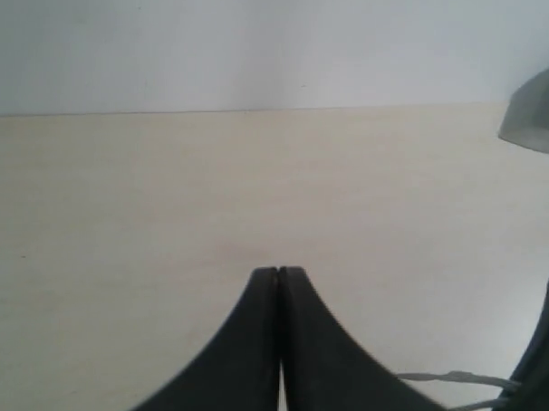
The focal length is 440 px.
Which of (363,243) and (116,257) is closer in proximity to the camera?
(116,257)

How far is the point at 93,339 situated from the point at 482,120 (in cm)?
82.9

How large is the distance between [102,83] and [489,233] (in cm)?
55.7

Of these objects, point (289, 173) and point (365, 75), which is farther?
point (365, 75)

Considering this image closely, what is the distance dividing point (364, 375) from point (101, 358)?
342mm

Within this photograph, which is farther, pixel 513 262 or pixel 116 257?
pixel 513 262

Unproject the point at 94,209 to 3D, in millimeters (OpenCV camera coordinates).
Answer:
(-194, 4, 484)

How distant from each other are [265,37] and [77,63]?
0.258 m

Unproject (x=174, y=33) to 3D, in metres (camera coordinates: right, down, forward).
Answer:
(-0.132, -0.227, 0.578)

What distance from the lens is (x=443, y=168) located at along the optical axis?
0.720 metres

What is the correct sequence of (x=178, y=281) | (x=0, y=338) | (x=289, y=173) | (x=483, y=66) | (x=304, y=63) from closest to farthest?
(x=0, y=338)
(x=178, y=281)
(x=289, y=173)
(x=304, y=63)
(x=483, y=66)

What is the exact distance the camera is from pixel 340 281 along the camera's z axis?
1.584 ft

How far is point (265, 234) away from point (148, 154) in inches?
7.71

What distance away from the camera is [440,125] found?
84.6 cm

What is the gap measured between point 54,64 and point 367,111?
524mm

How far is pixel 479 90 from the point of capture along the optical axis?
3.059 feet

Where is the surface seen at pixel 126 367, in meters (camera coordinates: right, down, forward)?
(-0.117, 0.128, 0.361)

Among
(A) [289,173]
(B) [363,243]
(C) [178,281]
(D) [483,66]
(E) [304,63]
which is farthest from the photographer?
(D) [483,66]

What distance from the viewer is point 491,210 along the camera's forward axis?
0.657 m

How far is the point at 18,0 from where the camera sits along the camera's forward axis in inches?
18.96

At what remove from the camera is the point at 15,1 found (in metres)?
0.481

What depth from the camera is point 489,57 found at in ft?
2.849

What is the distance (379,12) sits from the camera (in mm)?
686
